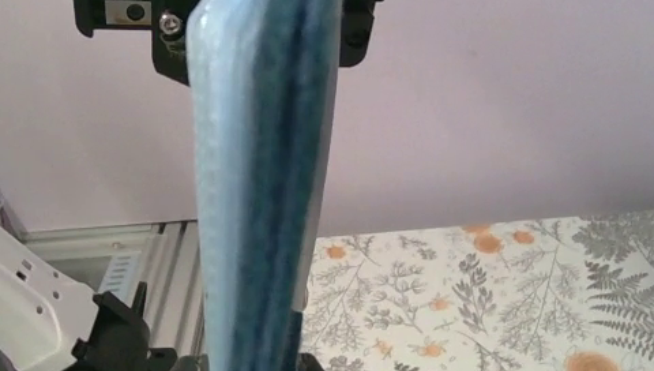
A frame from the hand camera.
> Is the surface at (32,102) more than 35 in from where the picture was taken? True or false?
False
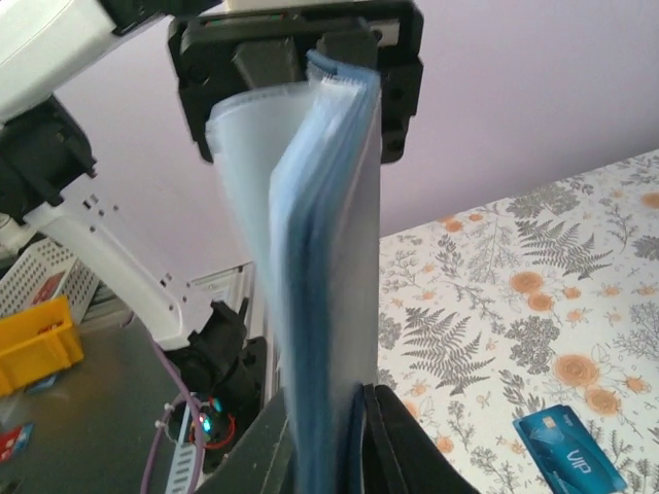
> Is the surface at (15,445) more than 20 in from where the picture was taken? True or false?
True
